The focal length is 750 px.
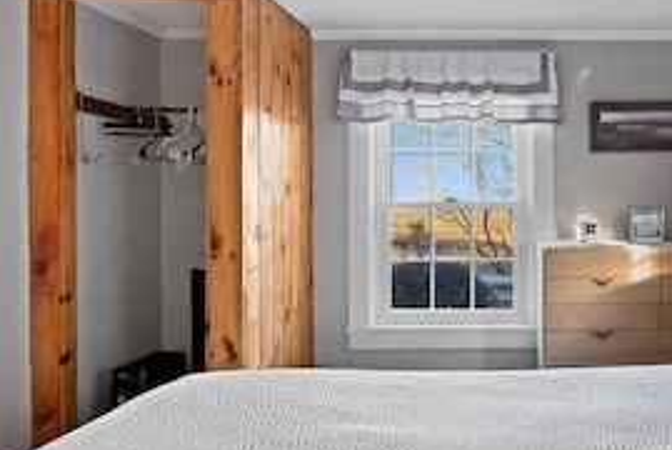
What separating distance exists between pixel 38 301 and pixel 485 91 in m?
2.27

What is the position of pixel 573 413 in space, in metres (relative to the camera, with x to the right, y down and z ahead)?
(0.57, 0.46, 1.74)

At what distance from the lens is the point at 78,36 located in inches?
153

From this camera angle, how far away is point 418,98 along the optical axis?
402 cm

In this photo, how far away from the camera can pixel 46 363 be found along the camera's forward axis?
11.5ft

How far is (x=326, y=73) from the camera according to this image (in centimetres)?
423

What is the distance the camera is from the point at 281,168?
12.3 ft

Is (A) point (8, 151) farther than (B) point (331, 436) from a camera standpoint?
Yes

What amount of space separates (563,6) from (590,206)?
44.7 inches

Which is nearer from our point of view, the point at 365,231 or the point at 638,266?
the point at 638,266

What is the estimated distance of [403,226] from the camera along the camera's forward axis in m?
4.26

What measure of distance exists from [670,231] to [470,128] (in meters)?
1.26

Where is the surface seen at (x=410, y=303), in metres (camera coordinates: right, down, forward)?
(0.44, 0.44, 4.26)

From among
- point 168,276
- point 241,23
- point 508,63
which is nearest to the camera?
point 241,23

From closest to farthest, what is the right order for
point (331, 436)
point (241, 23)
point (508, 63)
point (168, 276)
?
point (331, 436)
point (241, 23)
point (508, 63)
point (168, 276)

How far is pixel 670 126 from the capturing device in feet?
12.5

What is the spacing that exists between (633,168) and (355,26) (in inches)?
66.3

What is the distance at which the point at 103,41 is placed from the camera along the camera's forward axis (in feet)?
13.5

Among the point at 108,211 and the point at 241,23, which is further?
the point at 108,211

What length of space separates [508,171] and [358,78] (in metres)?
0.96

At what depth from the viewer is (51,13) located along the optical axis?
3.46 m

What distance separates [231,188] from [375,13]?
1187 mm

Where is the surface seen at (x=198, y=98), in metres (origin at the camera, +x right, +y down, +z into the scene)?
(-0.74, -0.73, 4.62)
